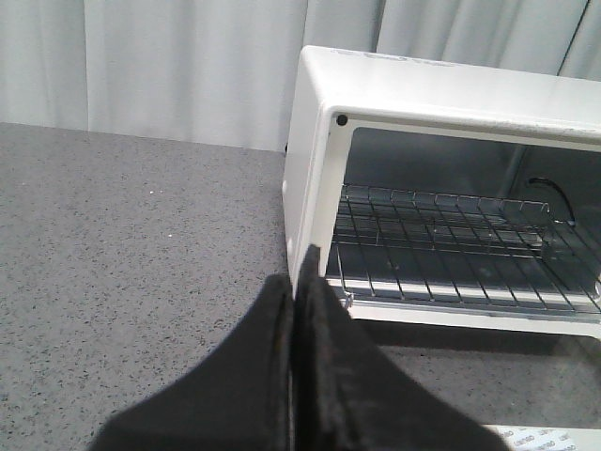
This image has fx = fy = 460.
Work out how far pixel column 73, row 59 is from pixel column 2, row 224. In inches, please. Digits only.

11.6

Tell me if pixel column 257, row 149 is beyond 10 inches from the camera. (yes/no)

yes

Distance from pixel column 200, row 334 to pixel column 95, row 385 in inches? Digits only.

3.3

